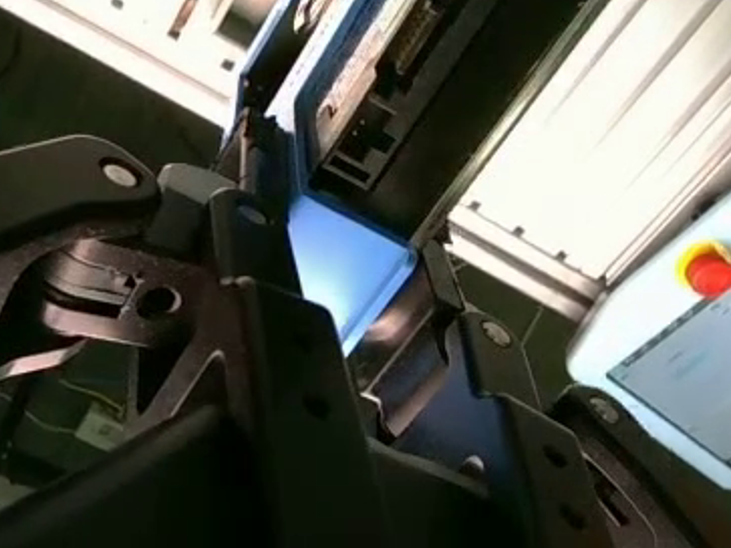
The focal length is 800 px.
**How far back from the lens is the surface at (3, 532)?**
It's roughly 6.1cm from the lens.

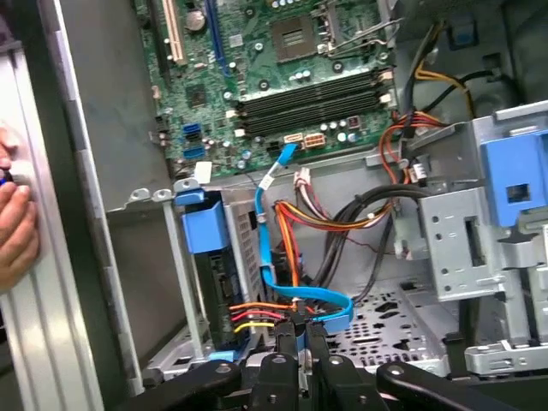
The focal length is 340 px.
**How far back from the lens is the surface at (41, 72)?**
It's roughly 21.0cm from the lens.

